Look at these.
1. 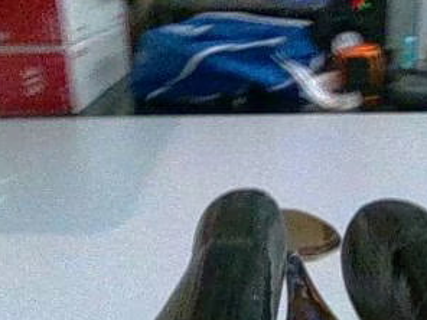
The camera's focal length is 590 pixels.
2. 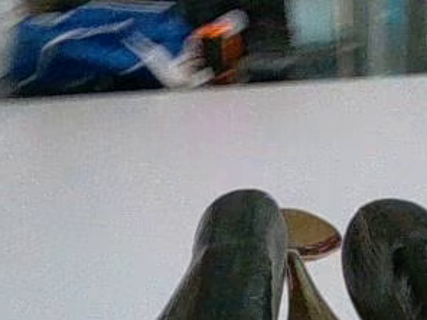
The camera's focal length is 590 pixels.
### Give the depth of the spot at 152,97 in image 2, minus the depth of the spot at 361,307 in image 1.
32.6 inches

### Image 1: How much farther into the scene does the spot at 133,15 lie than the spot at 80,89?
Roughly 10.0 inches

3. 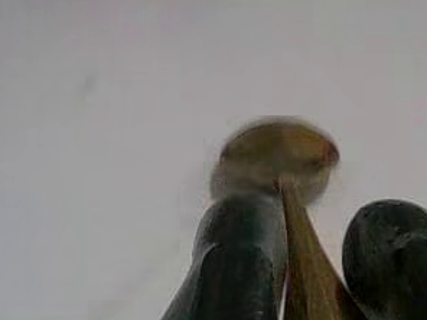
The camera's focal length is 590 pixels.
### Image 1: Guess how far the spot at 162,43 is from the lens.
Roughly 36.2 inches

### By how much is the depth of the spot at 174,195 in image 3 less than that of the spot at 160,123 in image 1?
26.1 inches

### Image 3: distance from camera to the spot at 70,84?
Roughly 11.2 inches

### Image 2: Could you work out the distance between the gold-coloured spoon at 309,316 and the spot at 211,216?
Roughly 0.8 inches

